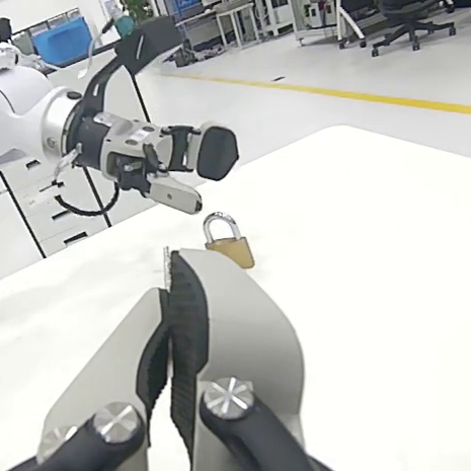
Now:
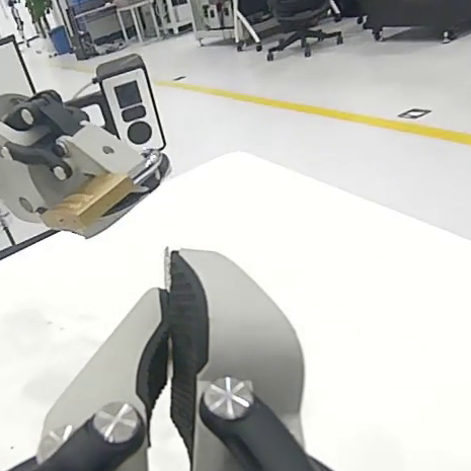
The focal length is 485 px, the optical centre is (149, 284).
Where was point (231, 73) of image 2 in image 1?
[333, 71]
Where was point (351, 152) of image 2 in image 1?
[464, 144]
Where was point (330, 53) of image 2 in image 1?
[442, 45]
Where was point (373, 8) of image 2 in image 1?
out of view
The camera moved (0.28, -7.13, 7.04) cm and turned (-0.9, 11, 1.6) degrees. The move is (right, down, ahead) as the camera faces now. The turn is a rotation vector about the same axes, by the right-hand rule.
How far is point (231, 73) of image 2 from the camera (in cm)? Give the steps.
Same point in image 1: (333, 71)
Lens distortion: small
Without the rotation = (333, 71) rotated by (0.9, -11, -1.6) degrees = (228, 69)
Parallax in y = 69 - 73 = -4 px, too small to triangulate
Estimated depth ≈ 462.8 cm
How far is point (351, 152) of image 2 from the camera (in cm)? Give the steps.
Same point in image 1: (464, 144)
Lens distortion: too large to triangulate
Estimated depth ≈ 236.5 cm
